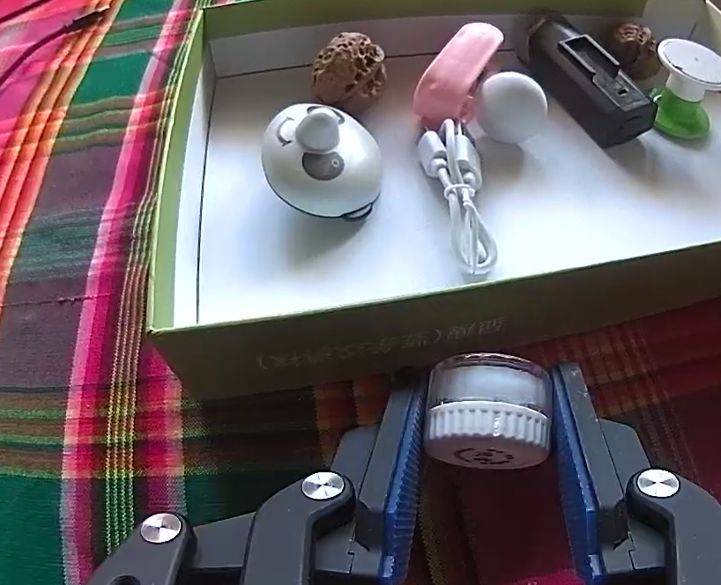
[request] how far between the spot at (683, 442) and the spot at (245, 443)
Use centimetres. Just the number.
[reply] 11.6
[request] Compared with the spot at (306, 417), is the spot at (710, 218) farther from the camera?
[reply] Yes.
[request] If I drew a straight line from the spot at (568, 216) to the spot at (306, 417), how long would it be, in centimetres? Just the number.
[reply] 10.6
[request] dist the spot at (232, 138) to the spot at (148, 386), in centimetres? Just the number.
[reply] 9.7
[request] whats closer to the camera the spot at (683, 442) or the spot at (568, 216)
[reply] spot at (683, 442)
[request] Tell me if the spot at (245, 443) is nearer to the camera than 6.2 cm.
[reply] No.
